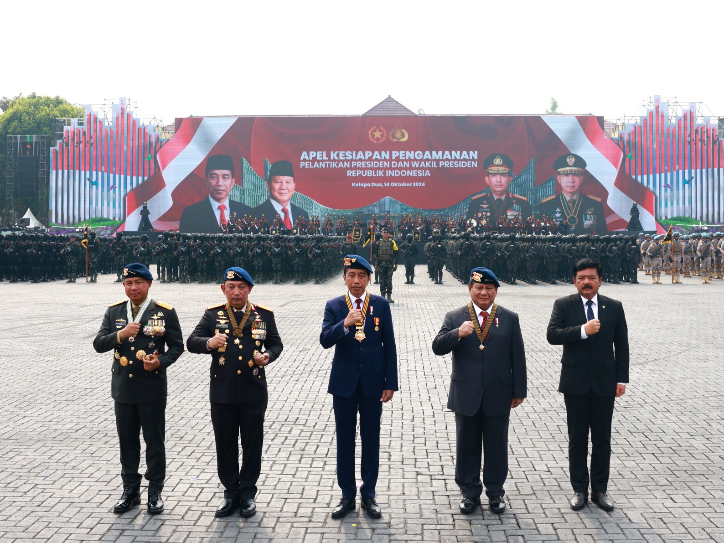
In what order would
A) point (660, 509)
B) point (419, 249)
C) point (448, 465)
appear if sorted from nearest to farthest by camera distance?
point (660, 509) → point (448, 465) → point (419, 249)

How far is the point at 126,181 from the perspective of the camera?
147 feet

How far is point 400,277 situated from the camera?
28.5 meters

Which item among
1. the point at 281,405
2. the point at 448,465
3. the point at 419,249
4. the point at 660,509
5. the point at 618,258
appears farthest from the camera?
the point at 419,249

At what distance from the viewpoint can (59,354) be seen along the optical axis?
36.2 ft

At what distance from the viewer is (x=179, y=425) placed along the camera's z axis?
23.8ft

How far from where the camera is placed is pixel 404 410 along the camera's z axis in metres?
7.92

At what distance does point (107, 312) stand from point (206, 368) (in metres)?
4.99

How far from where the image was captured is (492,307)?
5.20 m

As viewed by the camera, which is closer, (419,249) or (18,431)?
(18,431)

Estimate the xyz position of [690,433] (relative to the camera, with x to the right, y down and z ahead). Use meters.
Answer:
(2.78, 1.37, 6.93)

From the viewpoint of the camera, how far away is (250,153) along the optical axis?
44.1 m

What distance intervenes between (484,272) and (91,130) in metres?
42.9

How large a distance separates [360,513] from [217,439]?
1010mm

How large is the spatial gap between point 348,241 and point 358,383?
2550 centimetres

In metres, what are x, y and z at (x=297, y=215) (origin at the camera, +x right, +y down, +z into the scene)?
(-3.50, -3.03, 43.71)

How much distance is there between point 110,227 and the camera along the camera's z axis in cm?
4473

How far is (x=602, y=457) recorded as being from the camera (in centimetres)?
522

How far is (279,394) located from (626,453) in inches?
144

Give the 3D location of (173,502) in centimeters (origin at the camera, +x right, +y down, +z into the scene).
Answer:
(-122, 149, 532)

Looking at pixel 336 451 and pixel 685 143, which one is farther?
pixel 685 143

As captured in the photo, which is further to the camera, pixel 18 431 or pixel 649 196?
pixel 649 196

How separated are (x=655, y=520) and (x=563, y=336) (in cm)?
121
